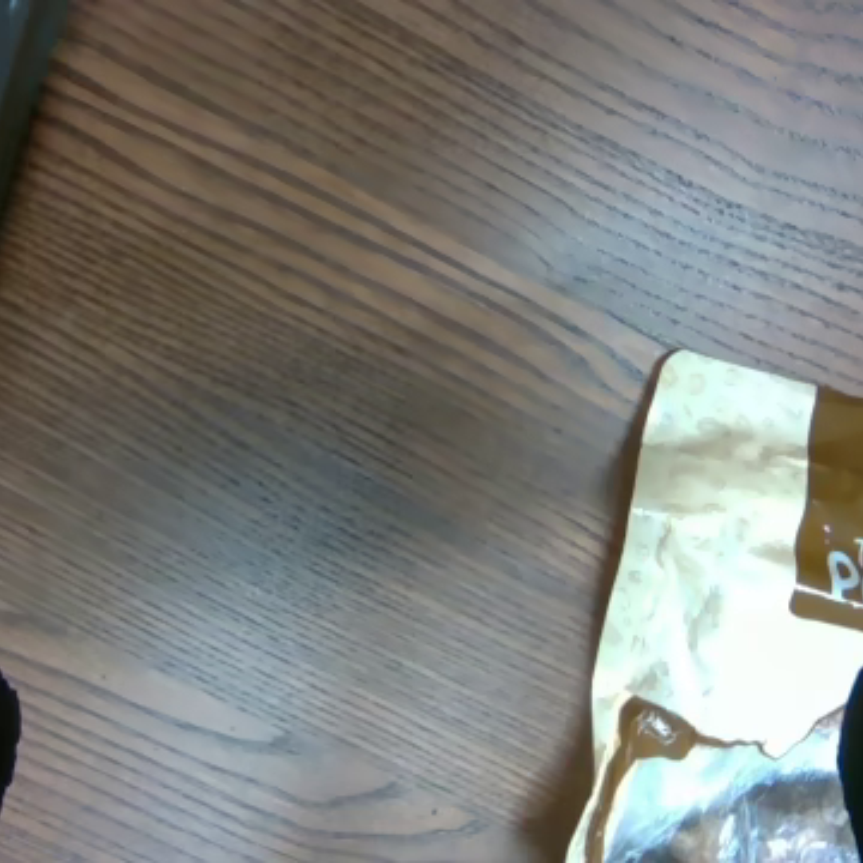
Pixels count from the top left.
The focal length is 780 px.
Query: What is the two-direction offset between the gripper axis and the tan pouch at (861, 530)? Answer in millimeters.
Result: Right 119 mm, then down 41 mm.
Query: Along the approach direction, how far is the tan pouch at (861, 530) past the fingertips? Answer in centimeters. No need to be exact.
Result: 10 cm.
